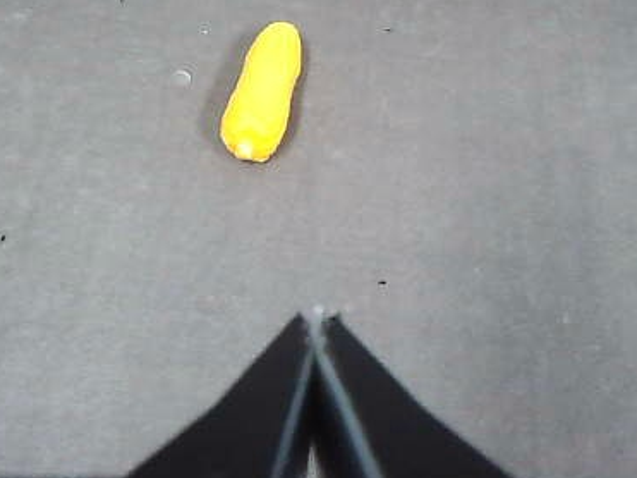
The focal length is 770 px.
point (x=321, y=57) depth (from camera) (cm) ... 61
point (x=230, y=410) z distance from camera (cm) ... 10
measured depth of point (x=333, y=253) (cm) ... 52
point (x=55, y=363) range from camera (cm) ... 46
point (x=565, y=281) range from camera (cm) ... 53
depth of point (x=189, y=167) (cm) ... 54
